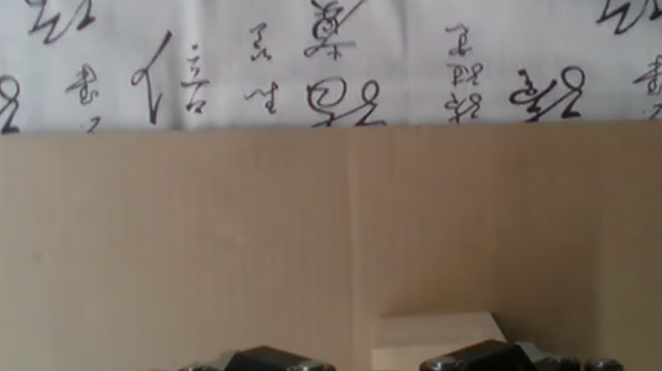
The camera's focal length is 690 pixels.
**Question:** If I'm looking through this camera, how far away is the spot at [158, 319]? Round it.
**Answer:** around 15 inches

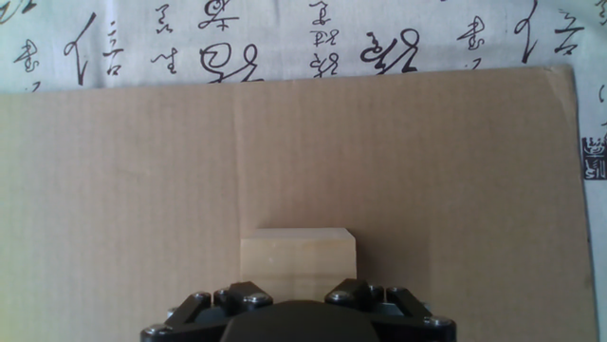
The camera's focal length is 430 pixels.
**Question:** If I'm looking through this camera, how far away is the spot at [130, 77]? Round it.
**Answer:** around 12 inches

